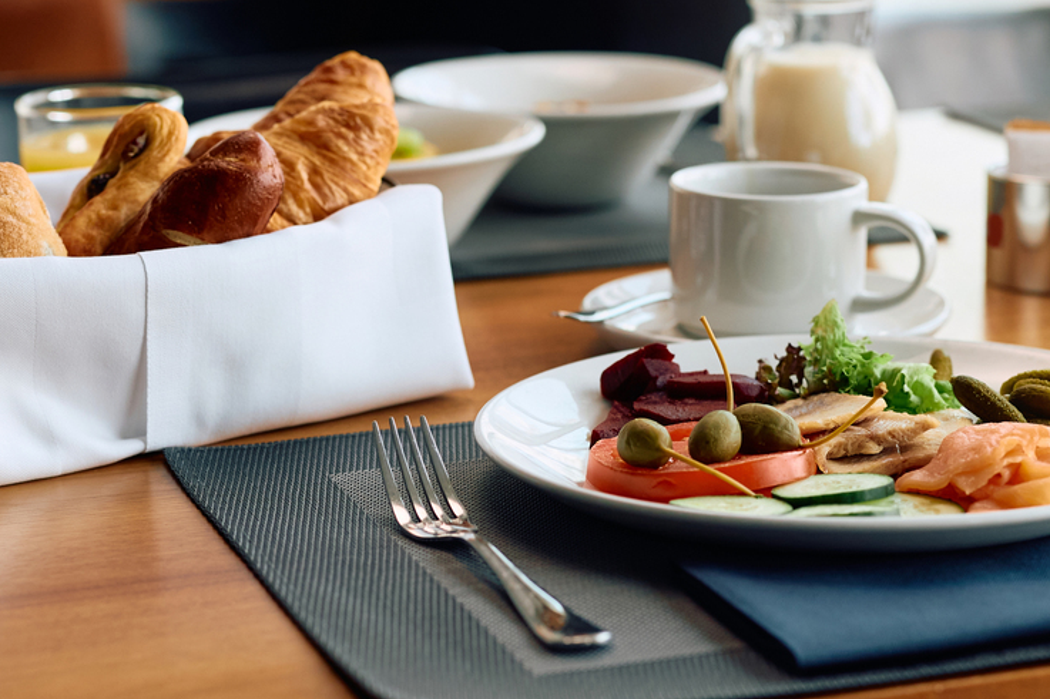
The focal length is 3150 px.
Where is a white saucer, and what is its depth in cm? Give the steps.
Pixel: (664, 313)
Edge pixels: (579, 309), (946, 313)
Size in the image = sqrt((946 - 579)**2 + (313 - 309)**2) = 367 px
Real size ~ 15.5 cm
Distance from the camera = focal length * real size / size in the image = 3150 * 15.5 / 367 = 133.0 cm
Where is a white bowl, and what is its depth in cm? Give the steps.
Pixel: (453, 161)
Edge pixels: (197, 123), (517, 161)
Size in the image = sqrt((517 - 197)**2 + (161 - 123)**2) = 322 px
Real size ~ 15.2 cm
Distance from the camera = focal length * real size / size in the image = 3150 * 15.2 / 322 = 148.7 cm
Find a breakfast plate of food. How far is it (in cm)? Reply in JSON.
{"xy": [848, 439], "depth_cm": 110.9}
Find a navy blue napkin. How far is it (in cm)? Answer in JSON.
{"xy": [1023, 585], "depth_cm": 103.5}
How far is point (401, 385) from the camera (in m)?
1.24
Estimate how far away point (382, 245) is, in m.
1.22
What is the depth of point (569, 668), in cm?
98.9
